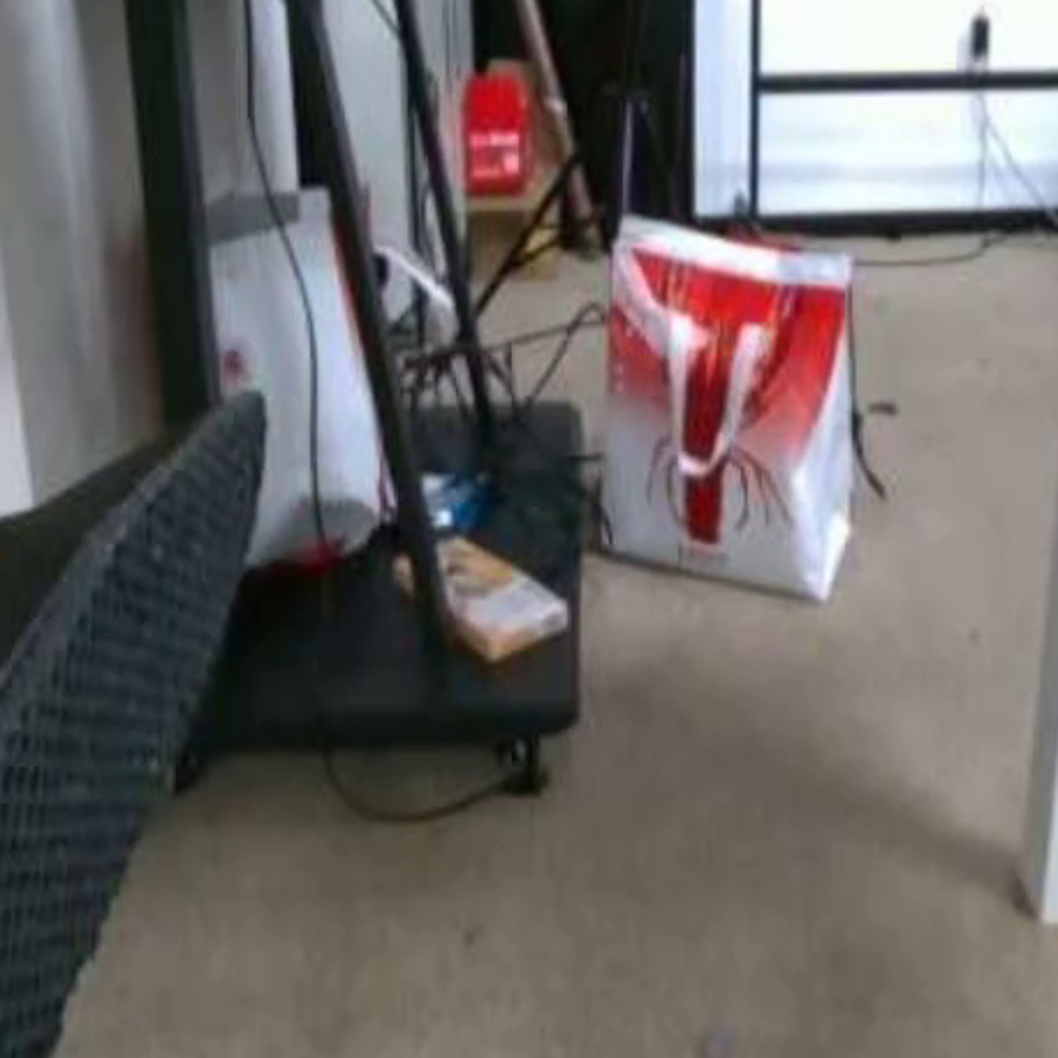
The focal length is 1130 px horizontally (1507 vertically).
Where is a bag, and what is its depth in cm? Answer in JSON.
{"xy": [728, 334], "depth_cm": 132.5}
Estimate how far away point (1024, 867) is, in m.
0.933
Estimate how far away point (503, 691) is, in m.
1.049
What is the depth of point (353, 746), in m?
1.032
